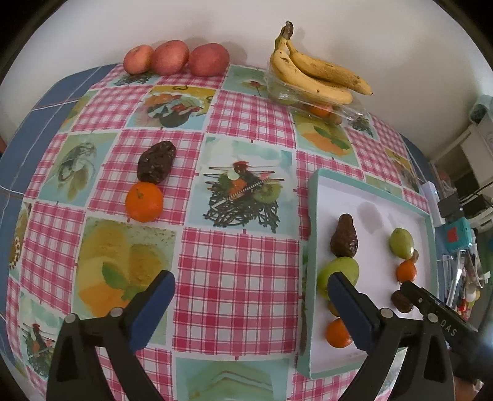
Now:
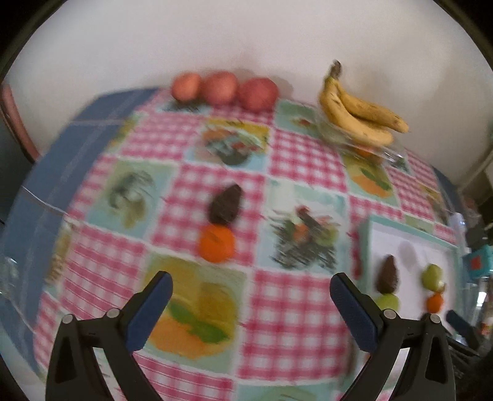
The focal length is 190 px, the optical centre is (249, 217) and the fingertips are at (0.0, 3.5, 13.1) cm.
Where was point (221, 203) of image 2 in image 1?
[147, 159]
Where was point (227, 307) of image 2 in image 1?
[157, 269]
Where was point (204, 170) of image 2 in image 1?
[143, 134]
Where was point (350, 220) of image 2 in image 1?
[297, 176]
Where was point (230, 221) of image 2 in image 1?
[161, 179]
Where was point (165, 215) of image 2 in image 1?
[103, 181]
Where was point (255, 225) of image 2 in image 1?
[188, 183]
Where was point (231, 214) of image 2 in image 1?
[159, 171]
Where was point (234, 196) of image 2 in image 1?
[162, 150]
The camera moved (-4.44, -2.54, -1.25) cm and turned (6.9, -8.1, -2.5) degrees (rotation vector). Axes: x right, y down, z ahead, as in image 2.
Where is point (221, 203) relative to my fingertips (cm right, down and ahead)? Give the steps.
Same point in image 1: (147, 159)
Lens distortion: too large to triangulate
Depth ≈ 19.3 cm
Right of the camera ≈ -3.0 cm
Down from the camera ≈ -1.4 cm
Offset = (right, down, depth) - fingertips = (-3.0, -1.4, 19.3) - (0.0, 3.5, 13.1) = (-3.0, -4.9, 6.2) cm
If I closed now, would that point be between the fingertips? no
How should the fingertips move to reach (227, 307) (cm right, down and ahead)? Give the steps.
Same point in image 1: (157, 269)
Lens distortion: too large to triangulate
Depth ≈ 17.7 cm
Right of the camera ≈ -2.2 cm
Down from the camera ≈ 9.2 cm
Offset = (right, down, depth) - fingertips = (-2.2, 9.2, 17.7) - (0.0, 3.5, 13.1) = (-2.2, 5.7, 4.6) cm
If I closed now, would that point be between the fingertips? no
